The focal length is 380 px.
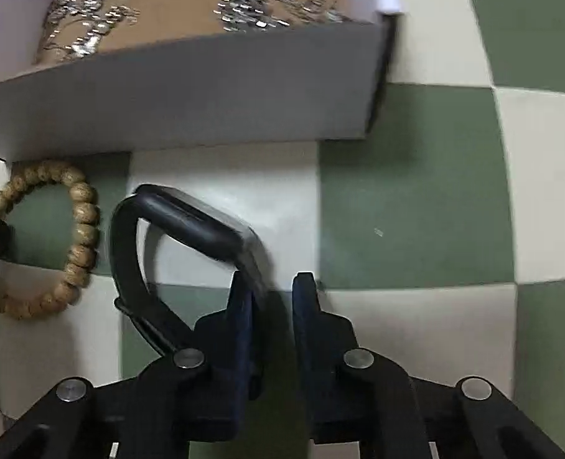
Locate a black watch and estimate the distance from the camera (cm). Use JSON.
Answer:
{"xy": [182, 226], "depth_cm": 11.0}

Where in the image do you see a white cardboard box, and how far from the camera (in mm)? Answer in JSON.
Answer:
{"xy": [176, 106], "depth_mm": 111}

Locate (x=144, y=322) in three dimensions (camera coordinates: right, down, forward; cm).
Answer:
(-5.0, 3.5, 13.1)

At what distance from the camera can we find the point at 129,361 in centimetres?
13.8

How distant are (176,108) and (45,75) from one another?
43mm

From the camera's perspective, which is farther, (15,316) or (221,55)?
(15,316)

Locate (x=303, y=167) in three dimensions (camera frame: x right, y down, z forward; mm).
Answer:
(8, -23, 141)

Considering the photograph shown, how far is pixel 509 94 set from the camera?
13.5cm

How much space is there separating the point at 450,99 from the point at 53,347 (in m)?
0.199

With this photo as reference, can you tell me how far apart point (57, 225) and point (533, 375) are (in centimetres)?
20.9

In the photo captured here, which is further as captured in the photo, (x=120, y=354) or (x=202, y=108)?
(x=120, y=354)

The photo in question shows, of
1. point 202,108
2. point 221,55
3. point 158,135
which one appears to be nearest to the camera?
point 221,55

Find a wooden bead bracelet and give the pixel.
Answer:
(83, 223)

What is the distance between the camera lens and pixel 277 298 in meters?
0.136

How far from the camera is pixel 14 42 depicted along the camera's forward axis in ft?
0.483

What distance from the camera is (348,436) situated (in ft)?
0.233

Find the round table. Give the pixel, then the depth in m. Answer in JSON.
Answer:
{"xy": [524, 136], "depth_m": 0.132}

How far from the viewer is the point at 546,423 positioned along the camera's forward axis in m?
0.115

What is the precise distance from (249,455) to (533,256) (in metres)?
0.131

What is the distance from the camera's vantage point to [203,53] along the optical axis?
0.083 meters

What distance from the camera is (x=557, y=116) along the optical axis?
5.16 inches
